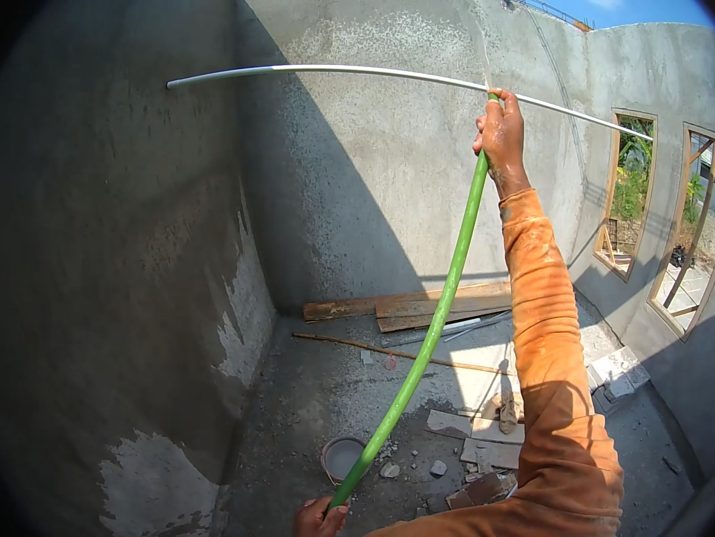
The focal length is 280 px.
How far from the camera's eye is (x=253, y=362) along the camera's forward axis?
1.886m

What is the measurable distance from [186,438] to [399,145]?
231.0 centimetres

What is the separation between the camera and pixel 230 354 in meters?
1.580

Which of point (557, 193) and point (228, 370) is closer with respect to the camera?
point (228, 370)

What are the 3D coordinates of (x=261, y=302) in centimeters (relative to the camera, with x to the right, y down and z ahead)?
(-80.3, 27.7, 218.8)

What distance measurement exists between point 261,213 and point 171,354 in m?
1.399

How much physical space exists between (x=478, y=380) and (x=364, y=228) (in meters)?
1.525

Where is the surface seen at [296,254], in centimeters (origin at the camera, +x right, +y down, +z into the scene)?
(-52.4, -12.2, 231.0)

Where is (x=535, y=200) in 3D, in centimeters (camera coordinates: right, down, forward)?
(23.9, -9.4, 30.8)

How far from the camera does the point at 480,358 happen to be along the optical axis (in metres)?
2.021

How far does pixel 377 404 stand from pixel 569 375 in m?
1.711

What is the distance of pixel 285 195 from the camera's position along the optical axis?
2.086 m

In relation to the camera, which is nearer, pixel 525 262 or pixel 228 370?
pixel 525 262

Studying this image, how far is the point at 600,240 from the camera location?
2029mm

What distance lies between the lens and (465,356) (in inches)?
81.41

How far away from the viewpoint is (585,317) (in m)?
2.208

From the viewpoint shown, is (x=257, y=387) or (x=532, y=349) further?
(x=257, y=387)

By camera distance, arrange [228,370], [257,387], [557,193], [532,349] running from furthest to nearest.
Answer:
[557,193], [257,387], [228,370], [532,349]

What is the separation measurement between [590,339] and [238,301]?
10.291 ft

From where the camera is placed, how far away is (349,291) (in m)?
2.526

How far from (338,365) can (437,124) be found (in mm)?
2081

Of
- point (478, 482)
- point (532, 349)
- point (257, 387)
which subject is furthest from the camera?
point (257, 387)

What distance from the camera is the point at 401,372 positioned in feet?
6.493
